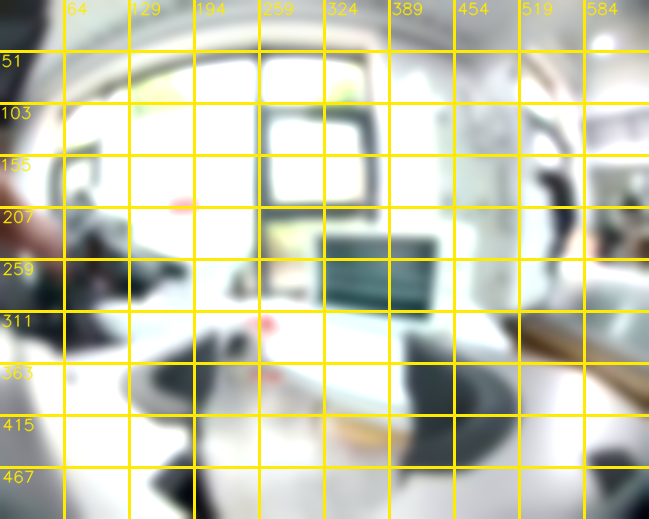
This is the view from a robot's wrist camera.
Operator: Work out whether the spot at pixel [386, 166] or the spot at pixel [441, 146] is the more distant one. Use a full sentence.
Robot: Between the spot at pixel [386, 166] and the spot at pixel [441, 146], the greater distance from the camera belongs to the spot at pixel [386, 166].
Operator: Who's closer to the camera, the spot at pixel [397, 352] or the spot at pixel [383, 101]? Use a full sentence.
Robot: Comparing the spot at pixel [397, 352] and the spot at pixel [383, 101], the smaller distance from the camera belongs to the spot at pixel [397, 352].
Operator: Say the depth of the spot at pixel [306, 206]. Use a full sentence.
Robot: From the viewpoint of this photo, the spot at pixel [306, 206] is 145 cm away.
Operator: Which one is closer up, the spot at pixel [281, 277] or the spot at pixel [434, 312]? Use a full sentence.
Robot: Comparing the spot at pixel [281, 277] with the spot at pixel [434, 312], the nearer to the camera is the spot at pixel [434, 312].
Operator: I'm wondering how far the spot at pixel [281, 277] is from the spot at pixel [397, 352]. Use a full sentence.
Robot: The Euclidean distance from the spot at pixel [397, 352] to the spot at pixel [281, 277] measures 133 cm.
